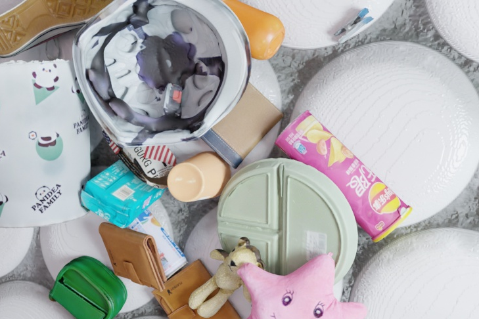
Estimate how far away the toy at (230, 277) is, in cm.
96.2
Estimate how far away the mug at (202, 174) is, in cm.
94.2
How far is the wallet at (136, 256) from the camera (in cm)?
102.2
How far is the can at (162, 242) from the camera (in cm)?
102.8
